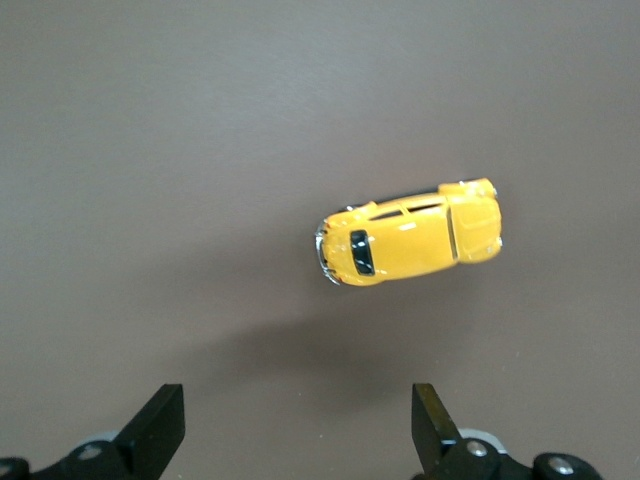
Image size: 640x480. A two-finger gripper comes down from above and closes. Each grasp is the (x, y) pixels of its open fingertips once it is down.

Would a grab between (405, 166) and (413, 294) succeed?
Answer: Yes

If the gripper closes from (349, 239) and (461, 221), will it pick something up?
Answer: No

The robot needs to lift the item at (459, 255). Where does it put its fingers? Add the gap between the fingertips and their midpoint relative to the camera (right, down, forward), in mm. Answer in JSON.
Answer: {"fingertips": [[397, 180], [413, 282]], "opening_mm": 64, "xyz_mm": [50, -7, 232]}

